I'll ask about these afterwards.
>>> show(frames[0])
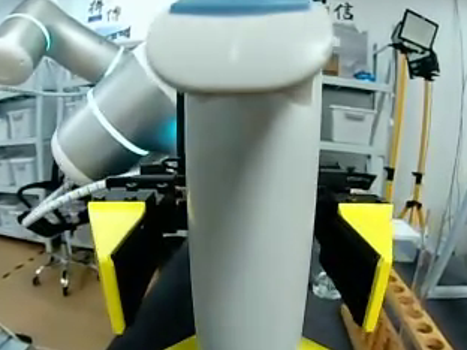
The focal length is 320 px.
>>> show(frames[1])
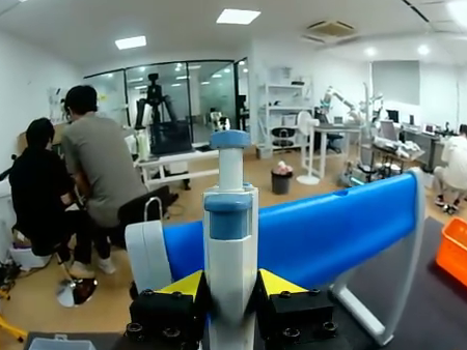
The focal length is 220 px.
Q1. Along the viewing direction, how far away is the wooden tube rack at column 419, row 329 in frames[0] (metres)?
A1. 0.26 meters.

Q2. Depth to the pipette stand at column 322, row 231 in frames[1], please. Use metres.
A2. 0.15 meters.

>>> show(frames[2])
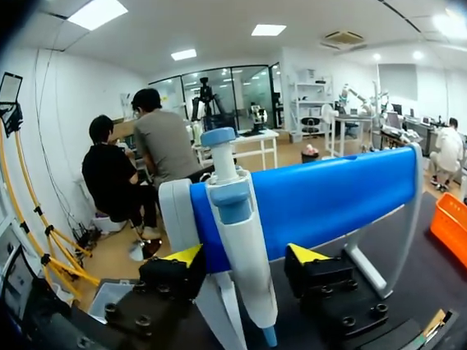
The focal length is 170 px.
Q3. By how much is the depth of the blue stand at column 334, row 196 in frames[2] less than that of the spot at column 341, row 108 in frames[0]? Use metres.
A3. 1.72 meters.

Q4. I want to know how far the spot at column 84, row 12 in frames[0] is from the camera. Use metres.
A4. 2.54 meters.

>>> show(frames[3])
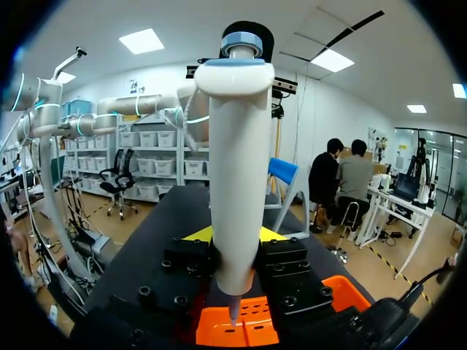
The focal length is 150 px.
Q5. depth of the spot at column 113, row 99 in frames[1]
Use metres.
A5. 4.65 meters.

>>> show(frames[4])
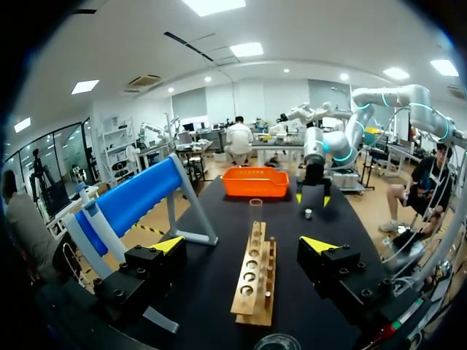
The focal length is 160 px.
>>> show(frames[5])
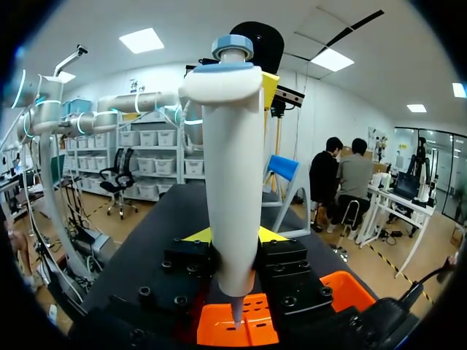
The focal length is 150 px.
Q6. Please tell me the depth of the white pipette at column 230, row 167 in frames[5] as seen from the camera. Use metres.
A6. 0.06 meters.

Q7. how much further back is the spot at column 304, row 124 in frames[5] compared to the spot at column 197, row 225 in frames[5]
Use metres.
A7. 2.22 meters.

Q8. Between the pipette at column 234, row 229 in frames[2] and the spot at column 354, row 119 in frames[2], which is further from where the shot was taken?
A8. The spot at column 354, row 119 in frames[2].

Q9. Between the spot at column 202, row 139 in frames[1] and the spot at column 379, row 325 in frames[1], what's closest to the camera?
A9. The spot at column 379, row 325 in frames[1].

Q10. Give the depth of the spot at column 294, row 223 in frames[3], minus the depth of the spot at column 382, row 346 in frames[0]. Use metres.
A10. 0.32 meters.

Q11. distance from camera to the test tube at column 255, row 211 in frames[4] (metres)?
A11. 0.47 meters.

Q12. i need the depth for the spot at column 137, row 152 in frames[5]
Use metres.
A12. 2.37 meters.

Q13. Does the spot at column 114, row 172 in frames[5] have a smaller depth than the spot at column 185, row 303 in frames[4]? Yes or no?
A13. No.

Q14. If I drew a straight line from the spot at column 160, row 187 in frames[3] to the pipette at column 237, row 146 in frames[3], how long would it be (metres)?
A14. 2.48 meters.

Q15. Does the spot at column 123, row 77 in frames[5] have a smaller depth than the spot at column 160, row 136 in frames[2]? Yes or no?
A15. No.

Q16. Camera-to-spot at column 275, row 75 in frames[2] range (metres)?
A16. 4.79 meters.

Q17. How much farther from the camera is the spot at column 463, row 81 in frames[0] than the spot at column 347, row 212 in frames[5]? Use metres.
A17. 1.11 meters.

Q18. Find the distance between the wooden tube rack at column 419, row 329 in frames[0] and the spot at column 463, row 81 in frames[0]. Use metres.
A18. 2.77 meters.

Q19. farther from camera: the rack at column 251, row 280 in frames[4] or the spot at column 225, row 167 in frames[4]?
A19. The spot at column 225, row 167 in frames[4].

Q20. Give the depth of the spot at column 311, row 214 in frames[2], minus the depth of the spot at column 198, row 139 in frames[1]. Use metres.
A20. -5.52 meters.

